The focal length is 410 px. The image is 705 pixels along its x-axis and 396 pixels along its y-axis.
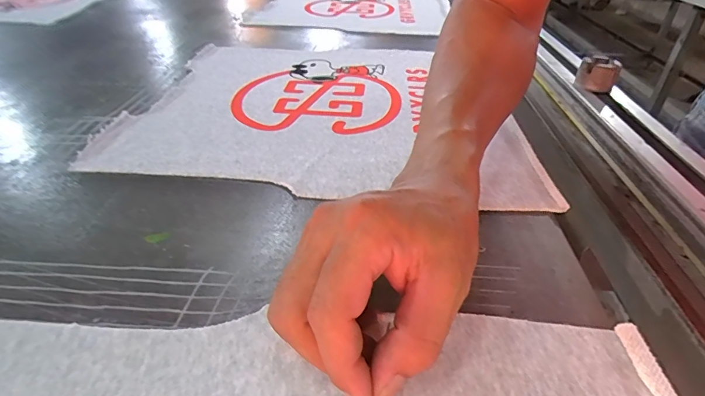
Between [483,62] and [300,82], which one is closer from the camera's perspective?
[483,62]

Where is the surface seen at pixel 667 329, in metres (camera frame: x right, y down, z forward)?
(0.186, 0.078, 0.244)

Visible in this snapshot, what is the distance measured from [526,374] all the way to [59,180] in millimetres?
354

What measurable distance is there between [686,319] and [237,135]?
1.183 ft

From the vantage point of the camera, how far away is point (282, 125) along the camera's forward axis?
0.413 meters

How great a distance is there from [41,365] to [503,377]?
0.730 feet

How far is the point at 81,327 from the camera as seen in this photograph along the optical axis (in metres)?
0.216

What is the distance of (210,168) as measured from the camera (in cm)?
34.1

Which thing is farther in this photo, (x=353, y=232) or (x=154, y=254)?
(x=154, y=254)

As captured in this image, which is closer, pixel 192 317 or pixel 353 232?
pixel 353 232

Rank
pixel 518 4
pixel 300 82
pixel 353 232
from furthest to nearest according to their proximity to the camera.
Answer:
1. pixel 300 82
2. pixel 518 4
3. pixel 353 232

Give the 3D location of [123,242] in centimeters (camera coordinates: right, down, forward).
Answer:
(-15.2, 3.0, 27.3)

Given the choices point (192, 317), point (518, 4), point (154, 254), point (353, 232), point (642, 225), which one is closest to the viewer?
point (353, 232)

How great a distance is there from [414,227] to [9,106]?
468 millimetres

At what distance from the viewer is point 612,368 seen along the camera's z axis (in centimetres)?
20.4

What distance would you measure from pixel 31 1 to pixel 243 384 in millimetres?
934

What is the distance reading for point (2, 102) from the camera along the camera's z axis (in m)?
0.437

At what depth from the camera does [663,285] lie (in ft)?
0.826

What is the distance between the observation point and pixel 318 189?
32.3 centimetres

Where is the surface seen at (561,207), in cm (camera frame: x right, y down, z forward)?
(15.6, 0.7, 30.9)

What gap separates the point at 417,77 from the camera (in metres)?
0.527

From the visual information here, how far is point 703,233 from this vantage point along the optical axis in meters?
0.259

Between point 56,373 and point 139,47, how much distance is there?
0.529 m
